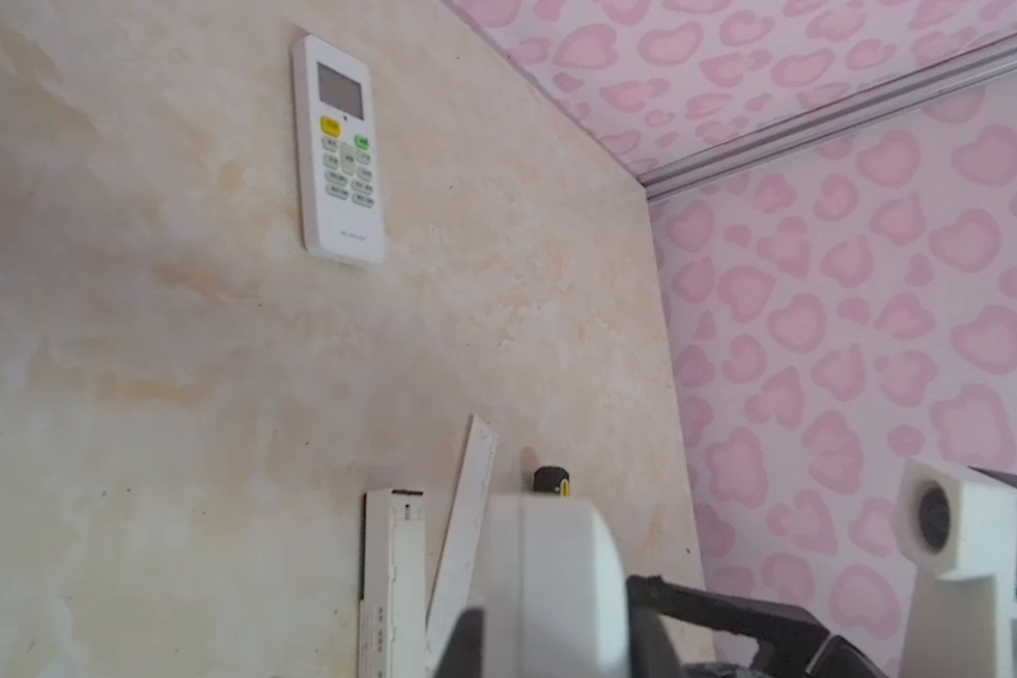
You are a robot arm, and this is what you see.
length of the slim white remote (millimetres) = 131
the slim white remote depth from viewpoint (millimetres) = 428
